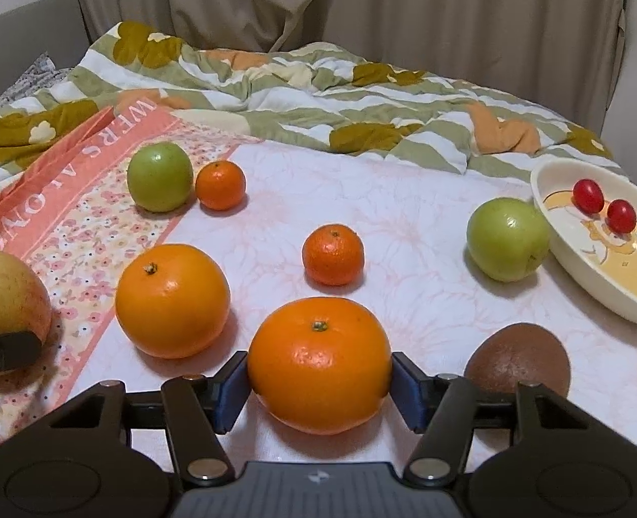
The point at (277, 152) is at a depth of 13.1 in.
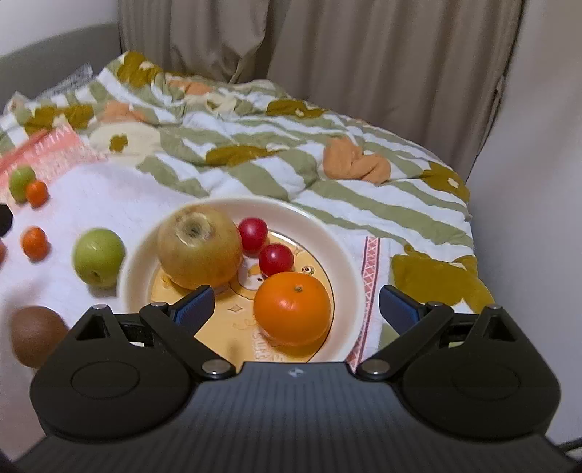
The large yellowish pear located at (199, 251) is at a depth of 7.5 in.
